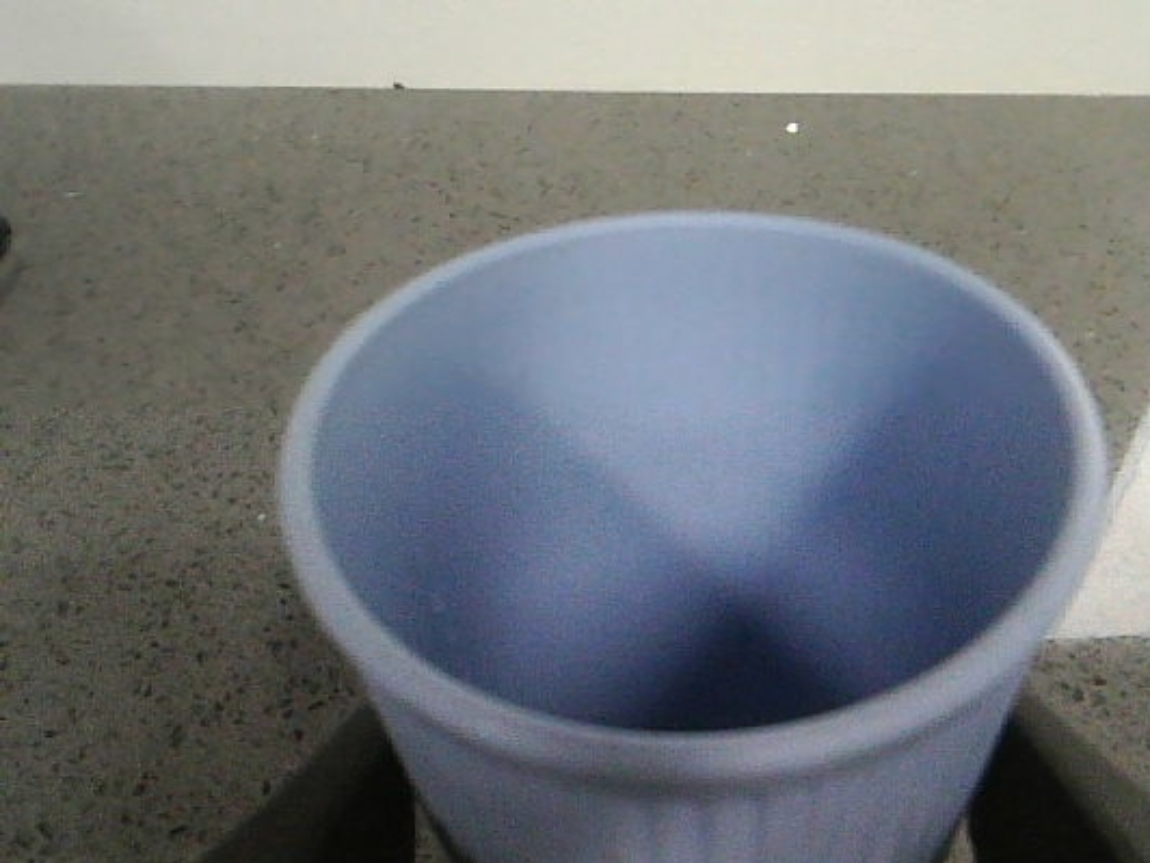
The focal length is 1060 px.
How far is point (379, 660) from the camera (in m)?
0.089
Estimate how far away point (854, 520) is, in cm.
15.6
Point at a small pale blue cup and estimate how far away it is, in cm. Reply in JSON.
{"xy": [694, 518], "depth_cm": 16.7}
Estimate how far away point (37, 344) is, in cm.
28.4
